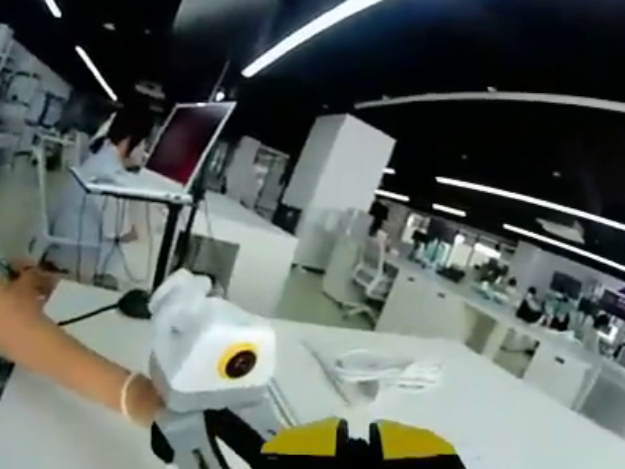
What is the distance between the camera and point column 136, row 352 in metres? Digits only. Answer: 0.39
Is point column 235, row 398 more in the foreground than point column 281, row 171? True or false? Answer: true
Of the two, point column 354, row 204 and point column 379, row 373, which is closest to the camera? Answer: point column 379, row 373
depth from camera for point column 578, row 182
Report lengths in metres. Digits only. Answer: 3.15
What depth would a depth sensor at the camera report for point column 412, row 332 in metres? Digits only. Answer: 2.73
